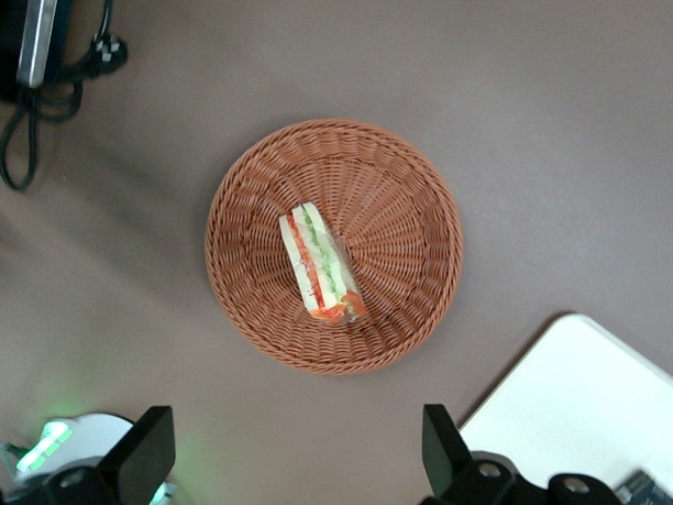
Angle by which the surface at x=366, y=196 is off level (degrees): 2 degrees
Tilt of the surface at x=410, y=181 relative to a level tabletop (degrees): 59 degrees
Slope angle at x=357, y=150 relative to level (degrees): 56 degrees
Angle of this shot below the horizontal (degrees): 79 degrees
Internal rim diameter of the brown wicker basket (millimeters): 273 mm
